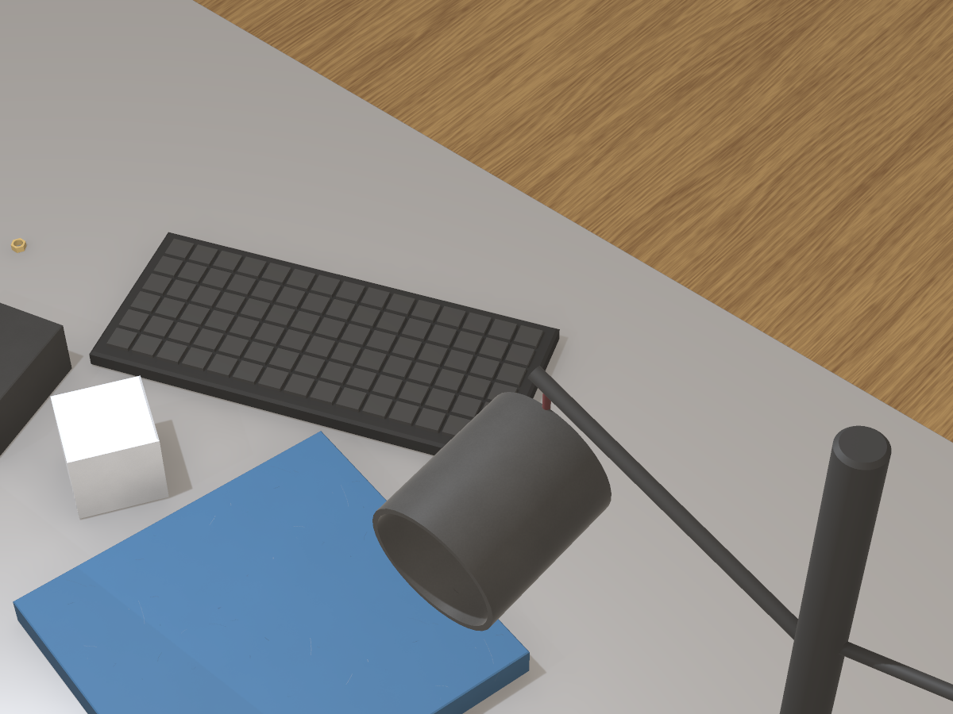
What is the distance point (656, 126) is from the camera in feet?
9.815

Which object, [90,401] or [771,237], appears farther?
[771,237]

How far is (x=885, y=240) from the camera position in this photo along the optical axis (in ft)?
9.286

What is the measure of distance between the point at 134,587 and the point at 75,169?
0.423m

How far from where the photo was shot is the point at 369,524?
132.1cm

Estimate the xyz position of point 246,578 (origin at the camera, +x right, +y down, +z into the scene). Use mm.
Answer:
(-143, 139, 1292)

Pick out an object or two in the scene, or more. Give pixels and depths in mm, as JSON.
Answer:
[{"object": "nut", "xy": [18, 243], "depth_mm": 1525}, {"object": "mug", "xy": [492, 510], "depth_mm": 902}]

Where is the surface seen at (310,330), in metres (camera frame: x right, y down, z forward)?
(-0.116, -0.019, 1.444)

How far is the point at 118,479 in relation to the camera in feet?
4.378

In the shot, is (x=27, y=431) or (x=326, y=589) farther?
(x=27, y=431)

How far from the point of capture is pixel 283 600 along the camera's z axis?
1280mm

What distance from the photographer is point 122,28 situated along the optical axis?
170.1cm

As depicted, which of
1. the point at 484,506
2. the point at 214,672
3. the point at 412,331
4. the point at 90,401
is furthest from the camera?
the point at 412,331

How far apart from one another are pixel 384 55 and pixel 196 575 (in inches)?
74.90

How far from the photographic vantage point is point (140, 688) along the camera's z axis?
48.67 inches

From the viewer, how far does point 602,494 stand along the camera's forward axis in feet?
3.068

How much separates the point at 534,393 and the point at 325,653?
26.2cm

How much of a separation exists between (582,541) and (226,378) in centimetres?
27.3
